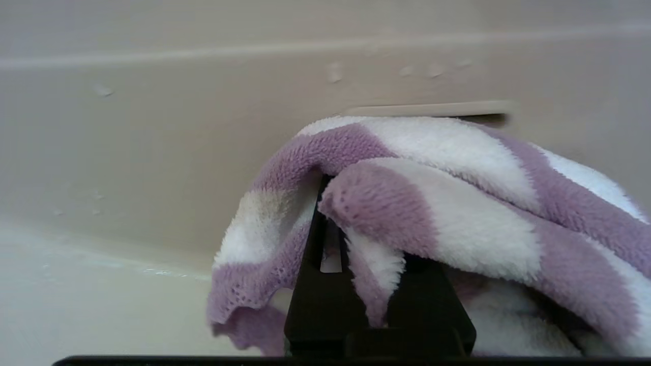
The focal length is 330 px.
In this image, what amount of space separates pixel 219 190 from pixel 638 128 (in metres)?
0.186

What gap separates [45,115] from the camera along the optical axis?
5.96 inches

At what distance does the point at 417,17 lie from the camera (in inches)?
4.70

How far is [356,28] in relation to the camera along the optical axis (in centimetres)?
12.5

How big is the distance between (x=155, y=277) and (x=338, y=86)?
154mm

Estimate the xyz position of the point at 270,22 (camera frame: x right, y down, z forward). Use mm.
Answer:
(-22, -67, 132)

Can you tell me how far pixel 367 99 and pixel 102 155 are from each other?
0.438 feet

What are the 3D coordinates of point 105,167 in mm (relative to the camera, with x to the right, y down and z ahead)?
(-113, -10, 168)

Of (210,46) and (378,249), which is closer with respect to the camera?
(378,249)

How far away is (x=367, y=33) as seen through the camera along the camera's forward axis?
12.3cm

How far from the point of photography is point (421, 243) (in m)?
0.084

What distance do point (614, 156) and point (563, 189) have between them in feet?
0.247

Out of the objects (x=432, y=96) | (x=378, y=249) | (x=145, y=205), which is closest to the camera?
(x=378, y=249)

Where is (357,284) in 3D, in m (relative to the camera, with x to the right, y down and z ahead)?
(0.008, 0.024, 0.081)

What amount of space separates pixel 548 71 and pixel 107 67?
0.174 m

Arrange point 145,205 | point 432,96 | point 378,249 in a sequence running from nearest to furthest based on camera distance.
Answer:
1. point 378,249
2. point 432,96
3. point 145,205

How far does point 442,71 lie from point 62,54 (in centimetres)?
15.9

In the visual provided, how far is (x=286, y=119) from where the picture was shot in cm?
14.2

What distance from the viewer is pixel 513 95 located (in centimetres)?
12.5

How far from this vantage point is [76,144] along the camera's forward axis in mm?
160

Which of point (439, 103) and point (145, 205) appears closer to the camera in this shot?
point (439, 103)

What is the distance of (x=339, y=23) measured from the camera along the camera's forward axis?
12.6cm

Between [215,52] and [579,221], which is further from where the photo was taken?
[215,52]
